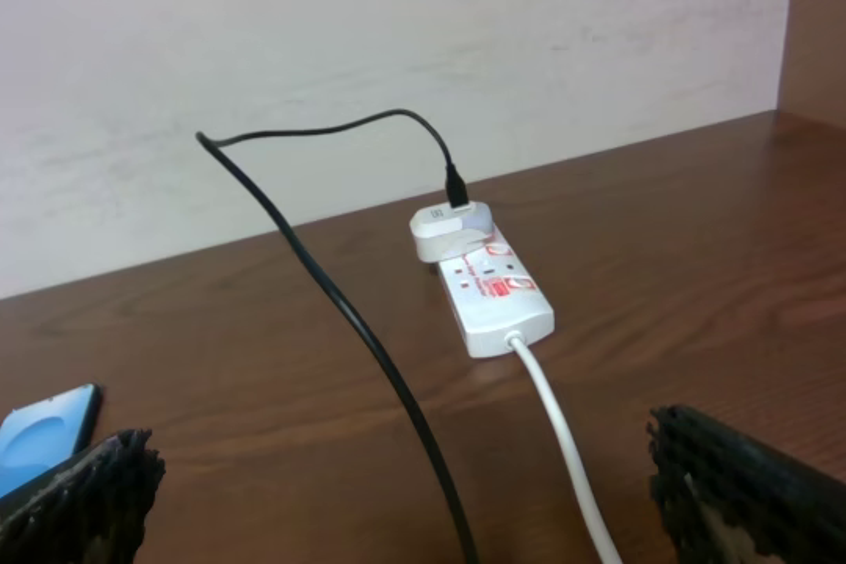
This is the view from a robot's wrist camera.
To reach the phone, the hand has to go left.
